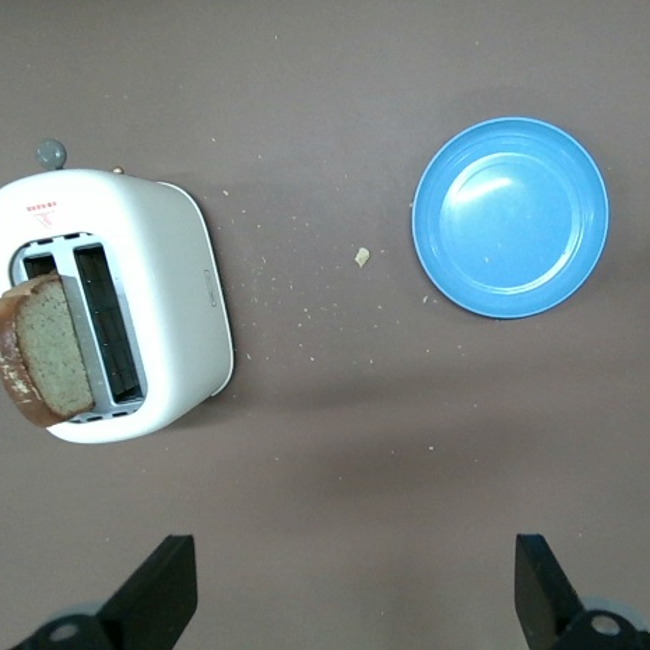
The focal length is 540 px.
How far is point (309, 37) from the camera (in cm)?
54.3
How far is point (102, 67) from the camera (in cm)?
55.2
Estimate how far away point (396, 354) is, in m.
0.598
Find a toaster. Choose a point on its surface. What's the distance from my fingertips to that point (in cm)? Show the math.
Where the fingertips would meet: pixel (357, 546), depth ≈ 16.4 cm
Toaster: pixel (125, 238), depth ≈ 42.1 cm
Forward = object depth - fingertip depth = 42.1 - 16.4 = 25.7 cm
Right of the fingertips ≈ -19.8 cm
Down from the fingertips ≈ -14.3 cm
Straight-line distance = √(forward² + right² + down²) = √(25.7² + (-19.8)² + (-14.3)²) = 35.5 cm
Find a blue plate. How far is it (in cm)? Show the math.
Location: (509, 208)
Edges: (439, 288), (580, 147)
Size in pixels = √((580 - 439)² + (288 - 147)²) = 199 px
Real size ≈ 19.8 cm
Distance from the camera = focal length · real size / size in pixels = 540 · 19.8 / 199 = 53.7 cm
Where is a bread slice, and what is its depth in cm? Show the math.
Location: (31, 334)
Edges: (17, 285), (55, 422)
Size in pixels = √((55 - 17)² + (422 - 285)²) = 142 px
Real size ≈ 10.3 cm
Distance from the camera = focal length · real size / size in pixels = 540 · 10.3 / 142 = 39.2 cm
